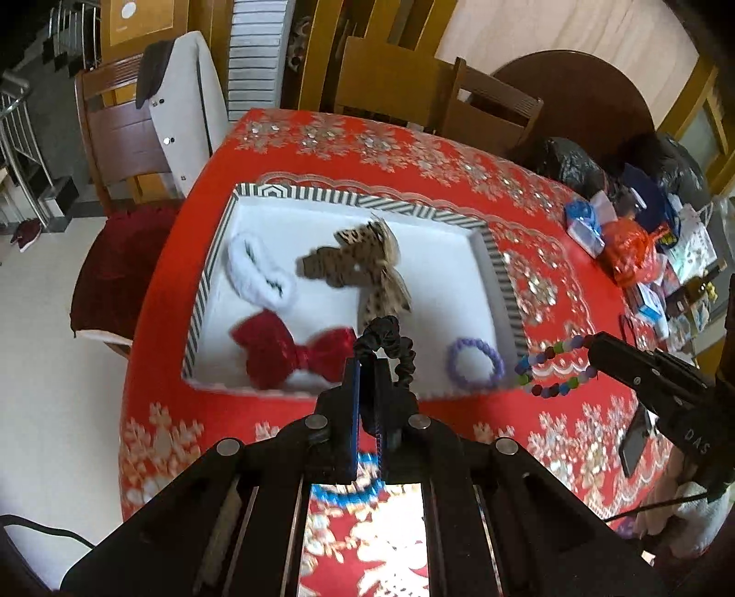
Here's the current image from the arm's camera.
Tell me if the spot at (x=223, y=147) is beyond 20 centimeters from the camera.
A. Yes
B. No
A. Yes
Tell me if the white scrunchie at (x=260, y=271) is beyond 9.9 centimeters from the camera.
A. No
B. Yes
B. Yes
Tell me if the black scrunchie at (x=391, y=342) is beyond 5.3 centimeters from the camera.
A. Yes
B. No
A. Yes
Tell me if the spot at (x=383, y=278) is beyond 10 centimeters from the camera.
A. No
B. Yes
B. Yes
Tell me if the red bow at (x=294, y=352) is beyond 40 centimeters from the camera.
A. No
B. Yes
A. No
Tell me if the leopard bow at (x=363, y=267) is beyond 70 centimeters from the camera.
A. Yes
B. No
B. No
